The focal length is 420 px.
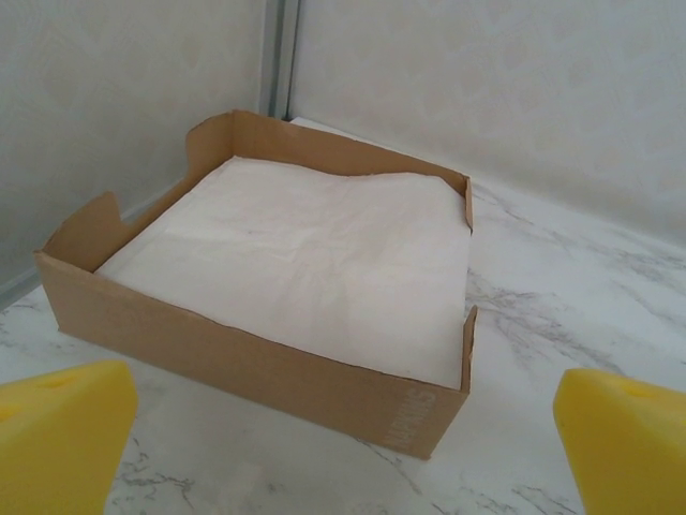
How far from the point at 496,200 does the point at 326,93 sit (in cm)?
24.4

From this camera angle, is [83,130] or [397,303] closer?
[397,303]

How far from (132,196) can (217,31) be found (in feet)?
0.561

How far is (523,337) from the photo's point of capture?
0.931ft

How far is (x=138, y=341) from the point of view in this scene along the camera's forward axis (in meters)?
0.209

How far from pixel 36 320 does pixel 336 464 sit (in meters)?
0.177

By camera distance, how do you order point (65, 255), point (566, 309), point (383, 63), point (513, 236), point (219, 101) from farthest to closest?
point (383, 63) → point (219, 101) → point (513, 236) → point (566, 309) → point (65, 255)

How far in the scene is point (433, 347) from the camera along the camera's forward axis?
0.212 m

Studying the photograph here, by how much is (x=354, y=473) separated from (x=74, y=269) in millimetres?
158

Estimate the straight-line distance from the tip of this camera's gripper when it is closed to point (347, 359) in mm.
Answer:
116

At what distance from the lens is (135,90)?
0.323m

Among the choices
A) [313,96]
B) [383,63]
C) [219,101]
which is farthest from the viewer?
[313,96]

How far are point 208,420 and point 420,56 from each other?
0.415 meters

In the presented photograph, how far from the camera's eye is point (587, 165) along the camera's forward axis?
17.57 inches

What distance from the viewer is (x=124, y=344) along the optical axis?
0.213 metres

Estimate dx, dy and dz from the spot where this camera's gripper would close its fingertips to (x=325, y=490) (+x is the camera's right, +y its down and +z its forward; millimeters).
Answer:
(-8, 75, 90)

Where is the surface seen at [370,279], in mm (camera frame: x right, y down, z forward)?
(18, 15, 258)

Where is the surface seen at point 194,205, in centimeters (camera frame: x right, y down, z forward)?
(-10.3, -3.5, 29.2)

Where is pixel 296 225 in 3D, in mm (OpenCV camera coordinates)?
(-32, -21, 294)

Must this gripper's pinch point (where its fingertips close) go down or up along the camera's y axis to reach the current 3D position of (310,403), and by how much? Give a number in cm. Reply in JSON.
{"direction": "down", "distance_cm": 4.0}

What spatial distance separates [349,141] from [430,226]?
105mm

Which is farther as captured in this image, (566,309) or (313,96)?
(313,96)

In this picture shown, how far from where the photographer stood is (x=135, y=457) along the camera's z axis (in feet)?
0.597

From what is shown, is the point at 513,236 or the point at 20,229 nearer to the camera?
the point at 20,229

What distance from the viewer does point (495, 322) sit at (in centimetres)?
29.1

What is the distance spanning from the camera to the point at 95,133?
304 mm

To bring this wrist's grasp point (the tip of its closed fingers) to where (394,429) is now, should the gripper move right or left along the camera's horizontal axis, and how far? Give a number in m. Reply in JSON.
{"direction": "right", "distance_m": 0.024}
